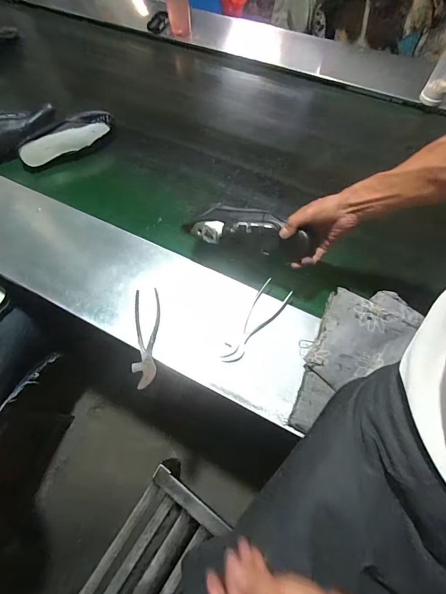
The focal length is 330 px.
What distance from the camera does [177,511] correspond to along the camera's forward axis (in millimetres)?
988

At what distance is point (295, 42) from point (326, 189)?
2.213ft

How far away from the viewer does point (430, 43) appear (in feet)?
3.629

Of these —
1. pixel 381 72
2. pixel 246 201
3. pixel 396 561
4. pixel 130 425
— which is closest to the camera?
pixel 396 561

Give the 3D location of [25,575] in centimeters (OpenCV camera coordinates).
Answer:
(-57.8, 80.1, 103.3)

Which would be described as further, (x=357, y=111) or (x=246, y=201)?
(x=357, y=111)

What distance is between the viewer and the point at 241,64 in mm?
1051

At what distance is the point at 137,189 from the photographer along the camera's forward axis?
2.725 ft

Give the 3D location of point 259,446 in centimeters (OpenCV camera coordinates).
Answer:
(12.5, 51.4, 120.1)

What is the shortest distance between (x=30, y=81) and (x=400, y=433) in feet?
5.228

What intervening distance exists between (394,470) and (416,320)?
0.949 ft

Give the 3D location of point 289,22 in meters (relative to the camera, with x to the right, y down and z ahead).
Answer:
(0.311, -1.292, 1.407)

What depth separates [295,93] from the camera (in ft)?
3.352

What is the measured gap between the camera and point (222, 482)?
1.192 meters

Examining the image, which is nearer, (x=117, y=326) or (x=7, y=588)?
(x=117, y=326)

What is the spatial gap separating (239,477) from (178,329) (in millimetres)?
785

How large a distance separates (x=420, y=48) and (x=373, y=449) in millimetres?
1423

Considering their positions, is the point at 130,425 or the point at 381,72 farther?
the point at 130,425

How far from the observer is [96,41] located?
1147 mm

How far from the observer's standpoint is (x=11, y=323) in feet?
3.018

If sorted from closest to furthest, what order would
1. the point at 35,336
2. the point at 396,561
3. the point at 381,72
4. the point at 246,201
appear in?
the point at 396,561 → the point at 246,201 → the point at 35,336 → the point at 381,72

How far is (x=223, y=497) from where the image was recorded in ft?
3.779

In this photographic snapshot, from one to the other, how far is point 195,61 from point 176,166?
52.1cm
